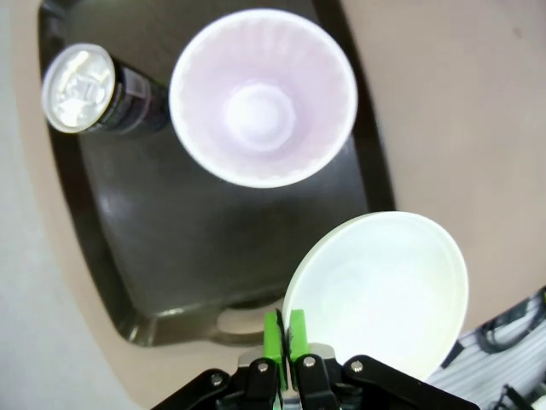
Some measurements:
(1) Does the white bowl at column 375, row 295 lie beyond 9.3 centimeters of the camera?
Solution: Yes.
(2) Does the point at column 97, row 219 lie beyond 50 centimeters of the camera?
Solution: No.
(3) Does the point at column 130, row 168 lie beyond 40 centimeters of the camera?
Solution: No.
(4) Does the point at column 108, row 99 lie beyond 10 centimeters of the camera?
Solution: Yes.
(5) Does the point at column 53, row 357 lie beyond 59 centimeters of the camera?
Solution: No.
(6) Does the point at column 148, row 370 lie beyond 39 centimeters of the camera?
Solution: No.
(7) Guess how far the point at column 45, row 377 is from the lens.
Solution: 32.2 centimeters.
